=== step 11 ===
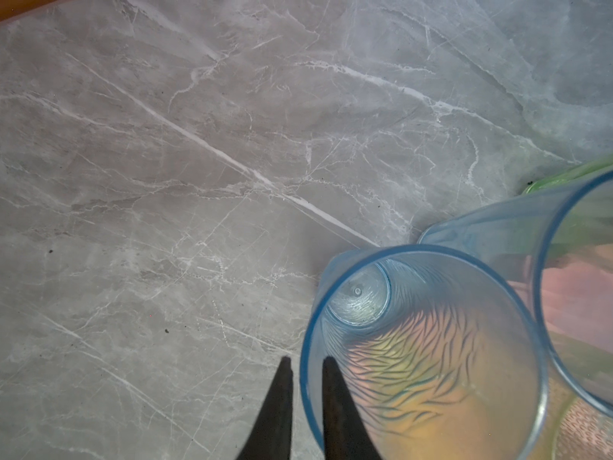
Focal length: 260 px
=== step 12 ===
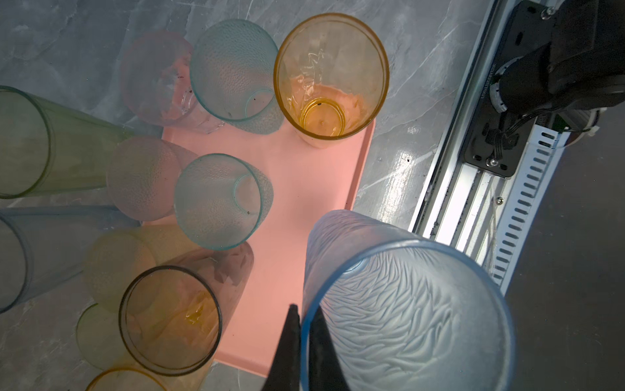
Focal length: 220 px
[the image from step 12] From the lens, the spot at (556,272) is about thirty-one centimetres away.
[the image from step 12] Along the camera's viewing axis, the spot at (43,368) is thirty-three centimetres out.
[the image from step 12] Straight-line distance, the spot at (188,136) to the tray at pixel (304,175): seventeen centimetres.
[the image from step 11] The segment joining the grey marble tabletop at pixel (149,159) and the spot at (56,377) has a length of twenty centimetres.
